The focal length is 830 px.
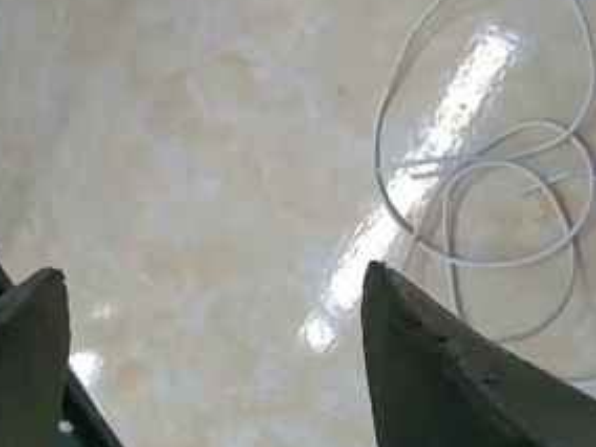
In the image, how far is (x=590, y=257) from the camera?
263 mm

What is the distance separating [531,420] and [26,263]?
39.6 centimetres

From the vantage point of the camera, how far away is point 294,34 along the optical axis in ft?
1.111

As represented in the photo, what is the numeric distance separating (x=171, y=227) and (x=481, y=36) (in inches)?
6.50

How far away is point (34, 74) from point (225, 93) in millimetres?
149

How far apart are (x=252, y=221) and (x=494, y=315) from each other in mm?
111

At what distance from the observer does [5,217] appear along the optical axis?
1.502 ft

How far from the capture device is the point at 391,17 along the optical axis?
0.311 meters

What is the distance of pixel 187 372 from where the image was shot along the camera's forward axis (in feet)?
1.197

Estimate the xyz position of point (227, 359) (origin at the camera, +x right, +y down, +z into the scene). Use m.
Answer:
(-0.030, 0.057, 0.351)

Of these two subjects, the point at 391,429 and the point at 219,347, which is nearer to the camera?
the point at 391,429

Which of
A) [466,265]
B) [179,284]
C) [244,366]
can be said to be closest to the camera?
[466,265]

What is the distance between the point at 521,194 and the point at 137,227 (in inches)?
7.40

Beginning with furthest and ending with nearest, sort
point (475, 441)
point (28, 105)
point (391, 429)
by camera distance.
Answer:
point (28, 105) → point (391, 429) → point (475, 441)

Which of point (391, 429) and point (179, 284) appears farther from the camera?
point (179, 284)

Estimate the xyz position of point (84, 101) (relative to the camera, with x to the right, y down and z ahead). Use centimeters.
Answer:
(-11.1, -6.4, 42.0)

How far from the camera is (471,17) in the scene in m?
0.291

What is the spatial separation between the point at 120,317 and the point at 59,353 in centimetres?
26.3

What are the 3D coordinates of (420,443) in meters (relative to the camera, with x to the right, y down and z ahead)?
(0.015, 0.028, 0.108)

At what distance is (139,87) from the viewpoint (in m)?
0.395

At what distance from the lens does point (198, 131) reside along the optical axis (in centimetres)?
36.8

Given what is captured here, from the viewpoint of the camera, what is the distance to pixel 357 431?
311 mm

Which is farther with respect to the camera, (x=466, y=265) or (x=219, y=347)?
(x=219, y=347)
